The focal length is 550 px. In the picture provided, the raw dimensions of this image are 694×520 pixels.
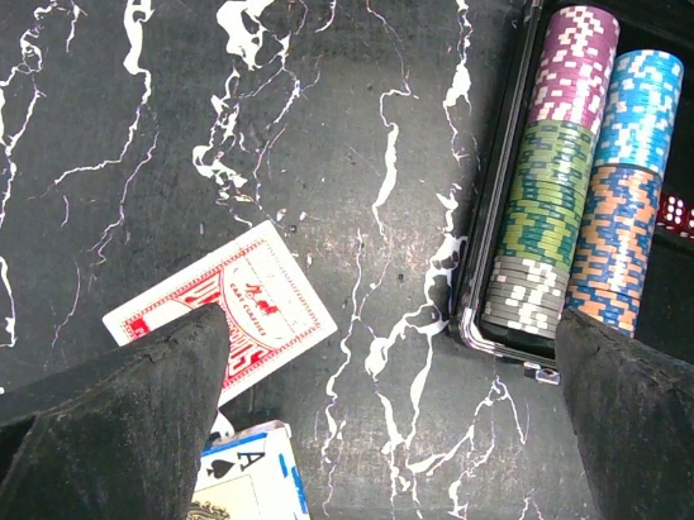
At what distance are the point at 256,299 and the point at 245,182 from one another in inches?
2.55

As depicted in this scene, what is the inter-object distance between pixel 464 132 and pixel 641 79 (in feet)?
0.326

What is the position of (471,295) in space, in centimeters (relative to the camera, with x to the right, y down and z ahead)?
(6.3, 1.8, 27.0)

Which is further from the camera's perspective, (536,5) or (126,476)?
(536,5)

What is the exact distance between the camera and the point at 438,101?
0.312 metres

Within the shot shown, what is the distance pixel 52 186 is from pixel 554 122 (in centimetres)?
25.5

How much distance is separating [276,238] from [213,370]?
0.472 ft

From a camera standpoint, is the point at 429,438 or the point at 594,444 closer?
the point at 594,444

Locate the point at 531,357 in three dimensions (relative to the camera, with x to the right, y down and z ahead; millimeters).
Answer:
(93, 49, 270)

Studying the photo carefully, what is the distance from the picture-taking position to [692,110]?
0.323m

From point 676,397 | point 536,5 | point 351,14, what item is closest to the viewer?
point 676,397

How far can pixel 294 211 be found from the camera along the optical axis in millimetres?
298

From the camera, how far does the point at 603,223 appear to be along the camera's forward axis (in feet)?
0.901

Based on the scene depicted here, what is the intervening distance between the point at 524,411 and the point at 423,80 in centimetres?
19.9

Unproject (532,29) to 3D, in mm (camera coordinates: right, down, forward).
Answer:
(101, -125, 285)

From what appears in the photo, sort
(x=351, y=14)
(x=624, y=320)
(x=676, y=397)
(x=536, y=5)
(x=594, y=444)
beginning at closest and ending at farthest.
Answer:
1. (x=676, y=397)
2. (x=594, y=444)
3. (x=624, y=320)
4. (x=536, y=5)
5. (x=351, y=14)

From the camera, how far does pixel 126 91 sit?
0.958ft

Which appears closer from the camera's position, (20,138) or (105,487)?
(105,487)

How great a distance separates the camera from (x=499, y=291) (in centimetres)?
26.9

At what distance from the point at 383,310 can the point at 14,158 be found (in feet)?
0.655

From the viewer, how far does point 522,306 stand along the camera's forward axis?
0.260m

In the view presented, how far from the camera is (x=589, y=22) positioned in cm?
27.5

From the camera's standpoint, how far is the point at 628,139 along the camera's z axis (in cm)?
27.7
